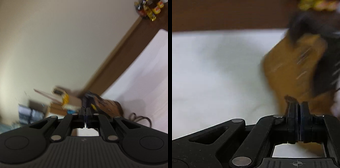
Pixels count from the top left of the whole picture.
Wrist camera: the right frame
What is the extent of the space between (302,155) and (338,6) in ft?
6.86

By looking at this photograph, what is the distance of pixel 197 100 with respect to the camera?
0.37 meters

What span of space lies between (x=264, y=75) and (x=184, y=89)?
18.5 cm

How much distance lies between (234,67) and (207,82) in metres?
0.07

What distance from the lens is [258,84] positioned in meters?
0.43

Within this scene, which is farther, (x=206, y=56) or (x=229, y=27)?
(x=229, y=27)

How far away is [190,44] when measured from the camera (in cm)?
42.8

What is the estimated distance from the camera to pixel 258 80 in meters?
0.43

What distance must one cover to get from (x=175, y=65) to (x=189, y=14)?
114.4 centimetres

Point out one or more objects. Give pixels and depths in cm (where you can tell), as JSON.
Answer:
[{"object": "dark lace", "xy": [288, 97]}, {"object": "tan lace-up boot", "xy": [294, 68]}, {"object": "white table", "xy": [183, 76], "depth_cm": 38.5}]

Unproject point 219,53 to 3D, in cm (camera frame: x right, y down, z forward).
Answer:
(-8.7, -6.9, 43.9)

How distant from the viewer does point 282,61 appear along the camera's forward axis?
0.36 metres

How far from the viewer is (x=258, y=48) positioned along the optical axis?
482 mm

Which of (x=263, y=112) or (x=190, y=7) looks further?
(x=190, y=7)

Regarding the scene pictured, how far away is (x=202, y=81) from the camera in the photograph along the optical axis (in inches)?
15.42

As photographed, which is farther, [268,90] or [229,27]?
[229,27]

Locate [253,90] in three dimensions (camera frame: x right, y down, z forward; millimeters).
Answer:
(-7, 13, 416)

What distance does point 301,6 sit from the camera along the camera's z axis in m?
1.82
